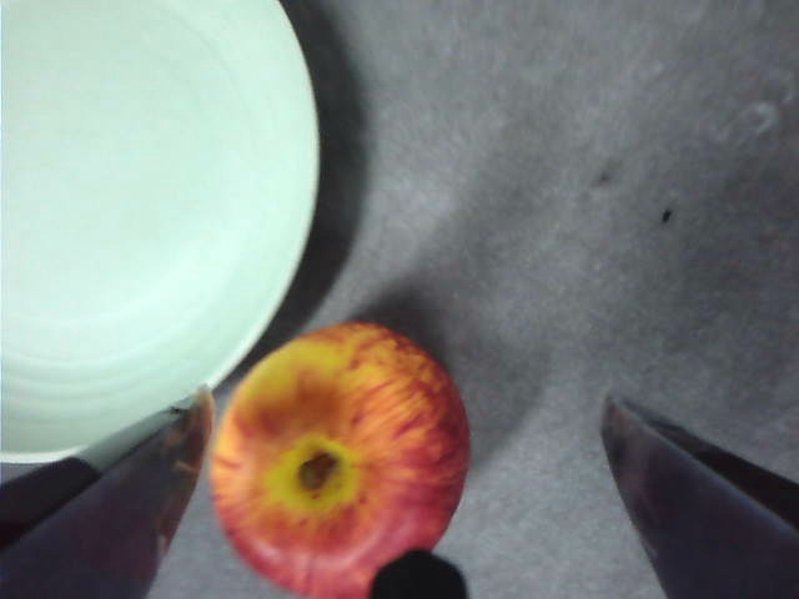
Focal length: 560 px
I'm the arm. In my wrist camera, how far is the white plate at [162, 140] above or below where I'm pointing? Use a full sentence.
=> In the wrist camera image, the vertical offset of the white plate from the gripper's pointing line is 52 mm up.
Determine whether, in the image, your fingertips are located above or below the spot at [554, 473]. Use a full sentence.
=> The fingertips appear above the spot at [554, 473] in the image.
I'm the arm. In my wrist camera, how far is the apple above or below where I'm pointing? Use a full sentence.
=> In the wrist camera image, the vertical offset of the apple from the gripper's pointing line is 18 mm down.
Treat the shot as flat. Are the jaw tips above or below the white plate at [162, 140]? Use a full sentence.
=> In the shot, the jaw tips are below the white plate at [162, 140].
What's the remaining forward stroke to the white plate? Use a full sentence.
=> In the pointing direction, the distance still to close between the jaws and the white plate is 97 mm.
